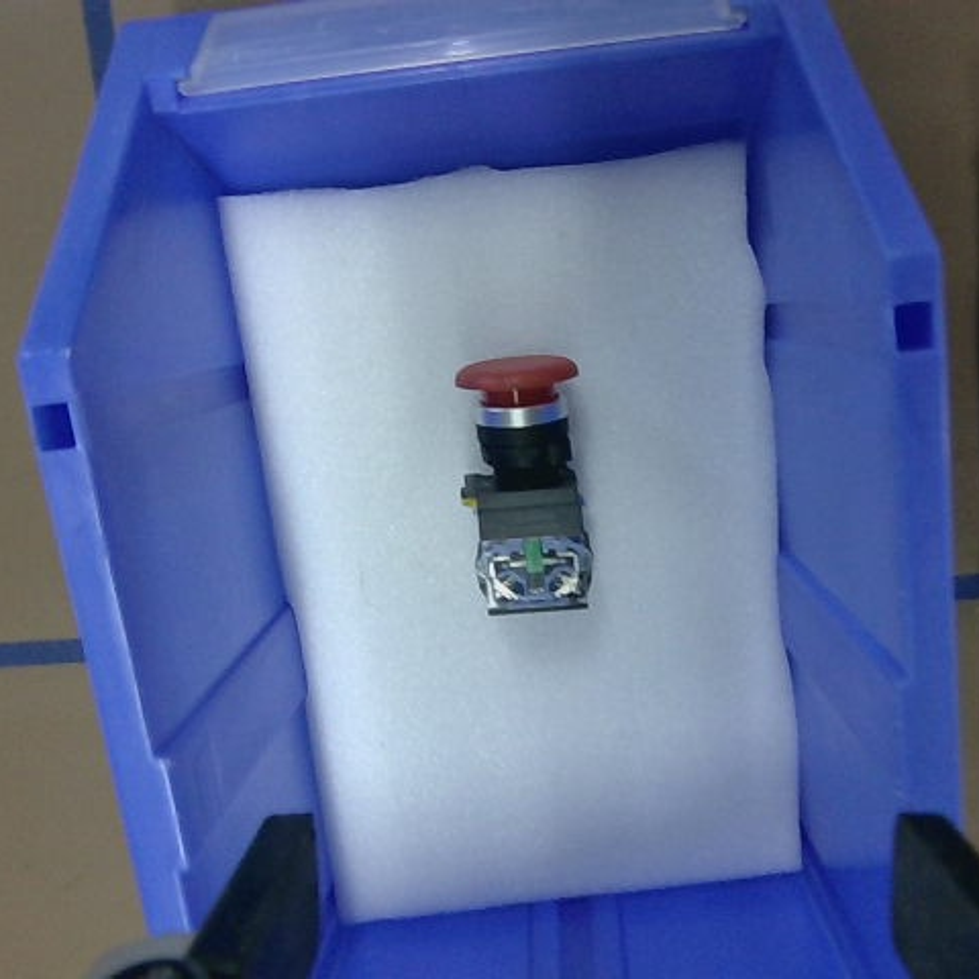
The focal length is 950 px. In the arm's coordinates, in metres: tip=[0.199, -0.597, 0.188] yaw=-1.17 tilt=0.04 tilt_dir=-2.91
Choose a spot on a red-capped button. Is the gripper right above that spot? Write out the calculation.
Red-capped button: pixel (525, 496)
Where the gripper would land: (585, 608)
Gap right in the image: about -0.018 m
Gap up in the image: about 0.037 m
Image right, in the arm's axes = (cos(yaw), sin(yaw)) = (cos(-1.17), sin(-1.17)) = (0.390, -0.921)
Image up, in the arm's axes = (-sin(yaw), cos(yaw)) = (0.921, 0.390)
Move = gap right * image right + gap up * image up = -0.018 * (0.390, -0.921) + 0.037 * (0.921, 0.390) = (0.027, 0.031) m
New position = tip + move = (0.199, -0.597) + (0.027, 0.031) = (0.226, -0.566) m
Length of the move = sqrt(0.027^2 + 0.031^2) = 0.041 m
Lined up (within 0.02 m)? 0.041 >= 0.02, so no
